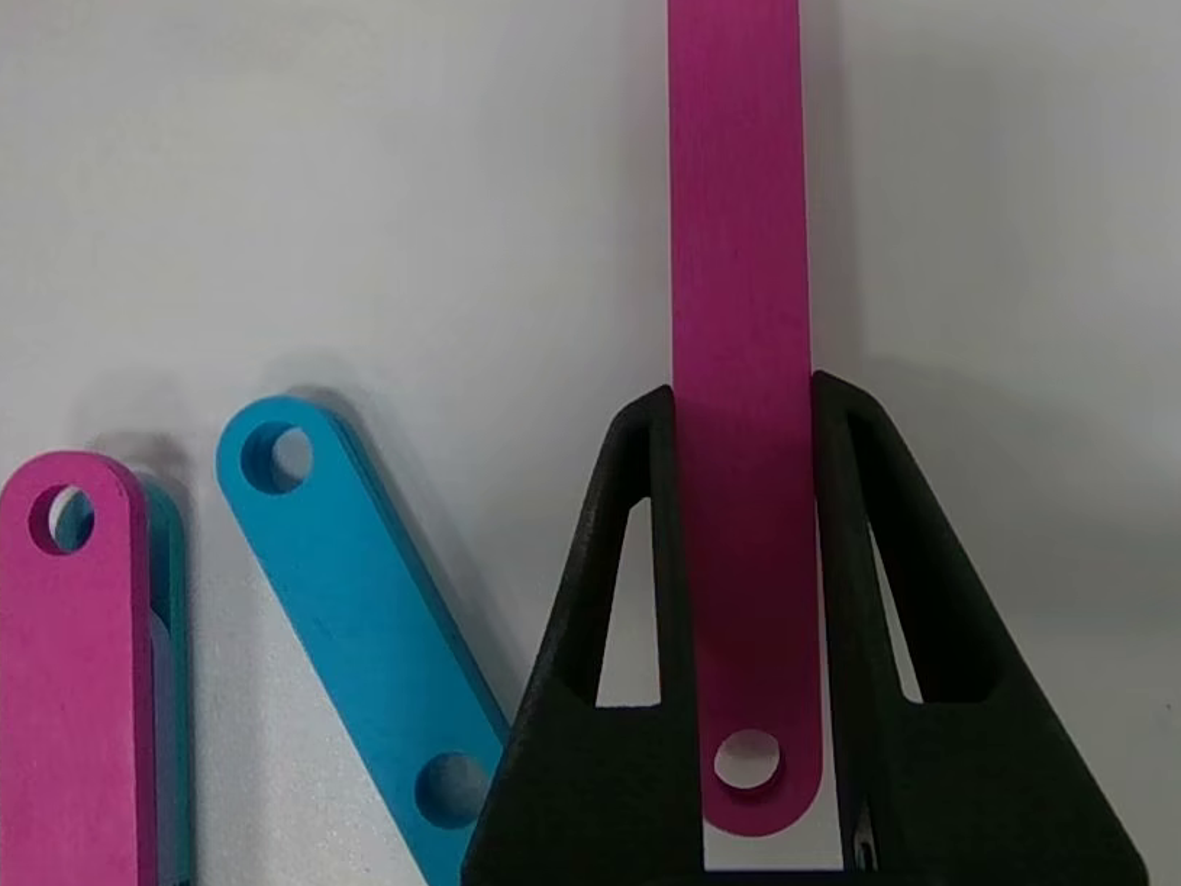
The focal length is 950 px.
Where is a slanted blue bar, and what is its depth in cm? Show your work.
Position in the image: (360, 603)
Edges: (326, 692), (455, 625)
Apparent size = √((455 − 326)² + (692 − 625)²) = 145 px
Actual size ≈ 1.9 cm
Depth = focal length × actual size ÷ apparent size = 950 × 1.9 ÷ 145 = 12.4 cm
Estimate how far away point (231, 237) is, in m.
0.139
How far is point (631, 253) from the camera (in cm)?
13.5
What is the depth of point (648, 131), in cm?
13.6
